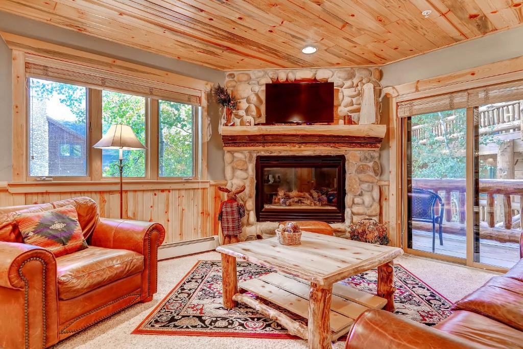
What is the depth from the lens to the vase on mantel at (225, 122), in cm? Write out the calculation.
Edges: (221, 107), (220, 134)
Physical span across the line of sight: about 34.7 cm
Span in the image = sqrt((221 - 220)^2 + (134 - 107)^2) = 27 px
Focal length: about 290 px
Distance = focal length * physical span / span in the image = 290 * 34.7 / 27 = 372.7 cm
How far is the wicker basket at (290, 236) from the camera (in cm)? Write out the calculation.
Edges: (276, 236), (301, 238)
Physical span across the line of sight: about 18.2 cm
Span in the image = sqrt((301 - 276)^2 + (238 - 236)^2) = 25 px
Distance = focal length * physical span / span in the image = 290 * 18.2 / 25 = 211.1 cm
